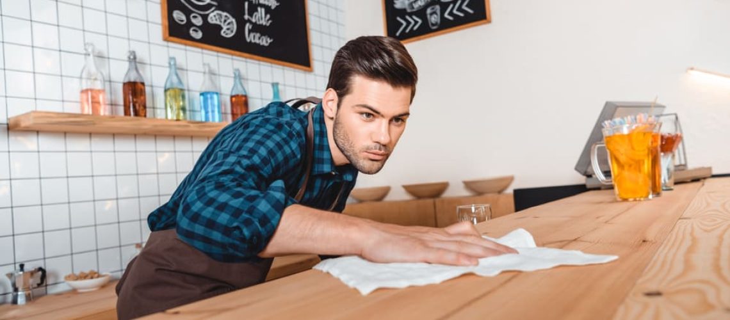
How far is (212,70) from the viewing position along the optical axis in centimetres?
258

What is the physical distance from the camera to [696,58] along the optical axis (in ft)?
8.13

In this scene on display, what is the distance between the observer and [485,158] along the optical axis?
122 inches

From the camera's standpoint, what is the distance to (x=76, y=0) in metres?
2.05

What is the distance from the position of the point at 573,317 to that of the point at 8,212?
6.67ft

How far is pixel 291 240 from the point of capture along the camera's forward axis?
2.37ft

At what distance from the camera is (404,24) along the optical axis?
3438 millimetres

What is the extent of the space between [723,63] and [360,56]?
2147 millimetres

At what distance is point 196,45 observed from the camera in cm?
252

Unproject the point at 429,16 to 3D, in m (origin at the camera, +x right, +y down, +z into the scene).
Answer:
(0.43, -0.96, 3.33)

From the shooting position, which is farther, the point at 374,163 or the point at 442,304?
the point at 374,163

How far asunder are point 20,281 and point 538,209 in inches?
67.3

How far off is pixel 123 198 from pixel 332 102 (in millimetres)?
1336

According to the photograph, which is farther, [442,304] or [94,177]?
[94,177]

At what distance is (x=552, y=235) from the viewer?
81 centimetres

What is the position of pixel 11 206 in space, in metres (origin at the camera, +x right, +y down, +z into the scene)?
(-1.28, 0.17, 1.81)

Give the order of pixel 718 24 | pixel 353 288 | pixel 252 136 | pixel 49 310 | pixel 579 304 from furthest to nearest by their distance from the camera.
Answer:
pixel 718 24, pixel 49 310, pixel 252 136, pixel 353 288, pixel 579 304

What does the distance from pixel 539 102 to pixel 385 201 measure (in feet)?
3.78

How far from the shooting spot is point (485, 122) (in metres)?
3.10

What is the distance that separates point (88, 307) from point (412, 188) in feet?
6.42

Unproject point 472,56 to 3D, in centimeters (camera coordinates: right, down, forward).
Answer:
(68, -65, 316)

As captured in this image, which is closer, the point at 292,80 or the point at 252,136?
the point at 252,136

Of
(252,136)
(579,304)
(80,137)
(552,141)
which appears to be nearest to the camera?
(579,304)
